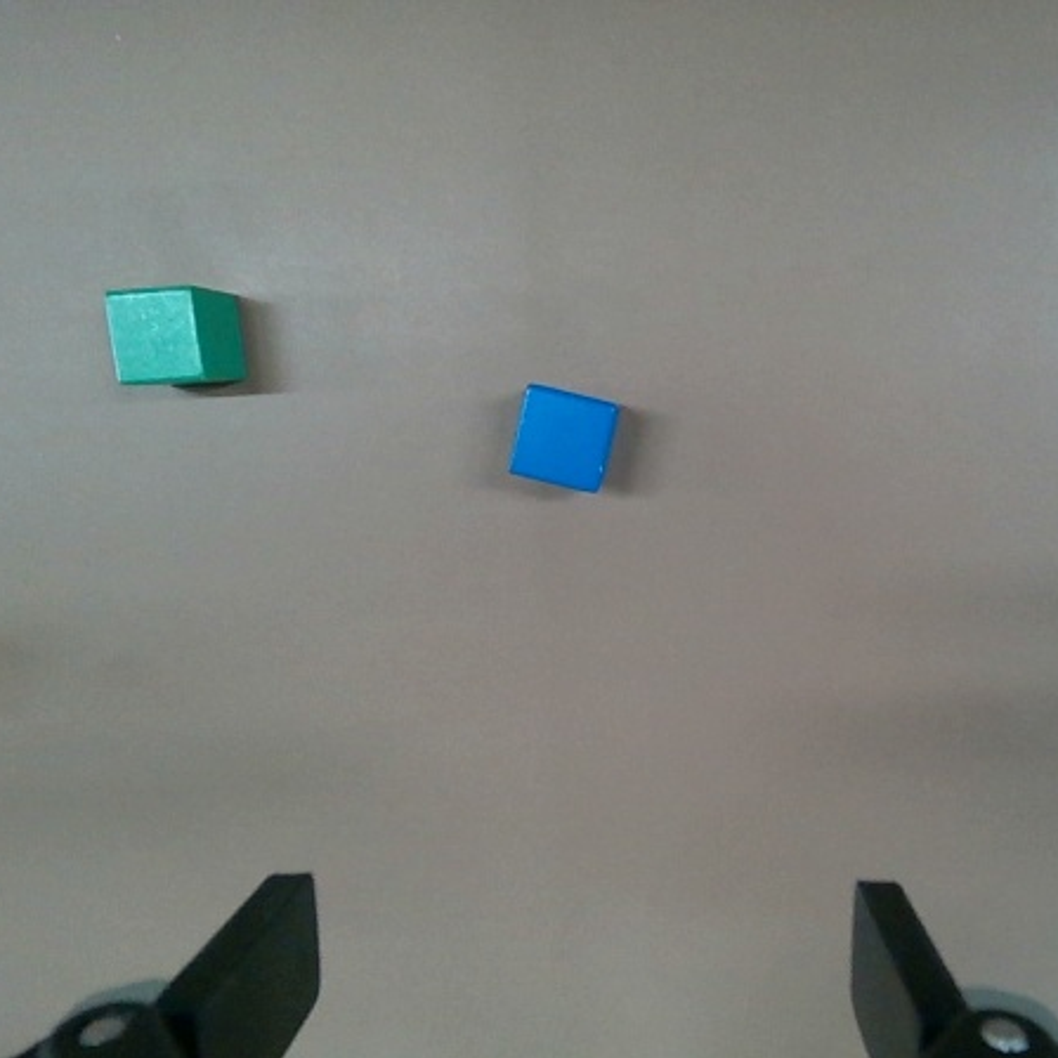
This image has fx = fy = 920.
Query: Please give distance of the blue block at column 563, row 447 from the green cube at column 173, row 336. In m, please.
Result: 0.222
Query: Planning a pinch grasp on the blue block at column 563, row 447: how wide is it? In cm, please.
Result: 4.8
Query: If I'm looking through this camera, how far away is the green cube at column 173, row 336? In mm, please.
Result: 487
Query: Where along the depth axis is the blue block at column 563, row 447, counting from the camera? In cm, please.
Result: 46.6
